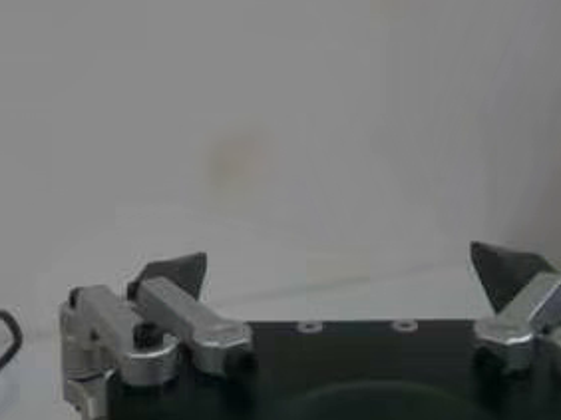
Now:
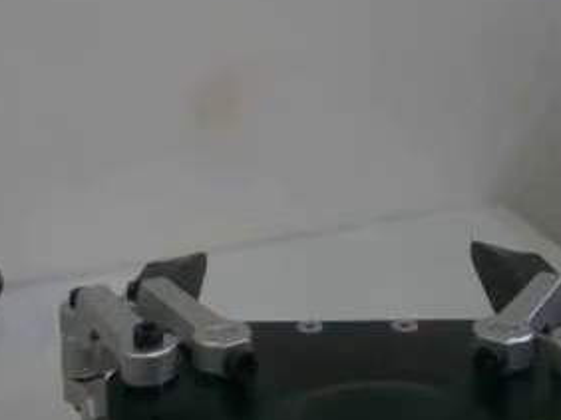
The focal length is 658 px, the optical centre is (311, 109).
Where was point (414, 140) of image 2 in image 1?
[424, 196]
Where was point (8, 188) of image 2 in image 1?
[29, 241]
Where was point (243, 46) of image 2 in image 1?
[258, 106]
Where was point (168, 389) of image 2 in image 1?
on the gripper
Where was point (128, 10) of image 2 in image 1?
[147, 72]
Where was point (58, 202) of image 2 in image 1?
[77, 255]
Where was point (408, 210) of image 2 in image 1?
[419, 265]
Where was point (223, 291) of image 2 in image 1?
hidden
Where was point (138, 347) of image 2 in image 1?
on the gripper
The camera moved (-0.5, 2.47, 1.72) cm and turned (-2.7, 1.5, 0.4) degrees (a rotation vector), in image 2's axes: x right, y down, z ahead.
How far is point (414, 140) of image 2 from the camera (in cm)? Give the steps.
Match in image 1: (424, 196)
Lens distortion: small
Corrected for the turn = (424, 196) rotated by (2.7, -1.5, -0.4) degrees = (406, 164)
Disparity in y = 164 - 140 = 24 px
Pixels from centre = 164 - 109 = 55 px
Depth = (focal length * move down - pixels from centre * move ahead) / disparity = (658 * 2.47 - 55 * 1.72) / 24 = (1625.26 - 94.6) / 24 = 1530.66 / 24 = 63.8 cm
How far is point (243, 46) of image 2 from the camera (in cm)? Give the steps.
Match in image 1: (258, 106)
Lens distortion: small
Corrected for the turn = (258, 106) rotated by (2.7, -1.5, -0.4) degrees = (240, 75)
Disparity in y = 75 - 46 = 29 px
Pixels from centre = 75 - 109 = -34 px
Depth = (focal length * move down - pixels from centre * move ahead) / disparity = (658 * 2.47 - (-34) * 1.72) / 29 = (1625.26 - (-58.48)) / 29 = 1683.74 / 29 = 58.1 cm
